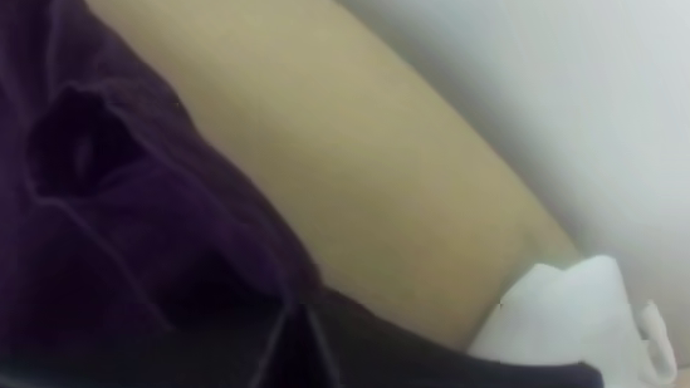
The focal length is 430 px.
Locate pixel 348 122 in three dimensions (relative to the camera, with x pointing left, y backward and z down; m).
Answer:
(-0.003, -0.258, -0.043)

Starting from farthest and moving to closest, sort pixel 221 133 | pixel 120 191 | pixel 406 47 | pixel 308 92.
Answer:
1. pixel 406 47
2. pixel 308 92
3. pixel 221 133
4. pixel 120 191

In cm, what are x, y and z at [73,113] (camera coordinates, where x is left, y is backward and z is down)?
(10.4, -14.0, -3.1)

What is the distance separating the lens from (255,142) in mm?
222

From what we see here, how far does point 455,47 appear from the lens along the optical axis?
0.475 metres

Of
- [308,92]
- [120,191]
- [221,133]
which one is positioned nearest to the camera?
[120,191]

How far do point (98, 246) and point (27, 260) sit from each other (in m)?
0.030

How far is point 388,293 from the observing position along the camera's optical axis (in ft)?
0.741

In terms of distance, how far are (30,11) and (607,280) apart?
0.352m

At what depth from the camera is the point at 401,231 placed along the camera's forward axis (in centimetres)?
24.5

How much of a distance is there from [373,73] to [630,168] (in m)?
0.369

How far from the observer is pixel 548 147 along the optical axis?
0.494 m

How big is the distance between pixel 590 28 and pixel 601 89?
0.237 feet

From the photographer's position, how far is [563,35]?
0.394 meters

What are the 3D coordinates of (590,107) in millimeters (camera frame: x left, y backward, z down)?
(-281, -428, -96)

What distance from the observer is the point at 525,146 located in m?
0.512

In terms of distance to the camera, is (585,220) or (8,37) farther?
(585,220)

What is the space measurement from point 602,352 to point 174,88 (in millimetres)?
282

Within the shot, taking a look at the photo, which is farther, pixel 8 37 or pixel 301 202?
pixel 301 202

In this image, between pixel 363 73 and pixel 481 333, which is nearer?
pixel 481 333

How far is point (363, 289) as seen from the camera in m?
0.220

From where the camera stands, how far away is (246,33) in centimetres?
24.8
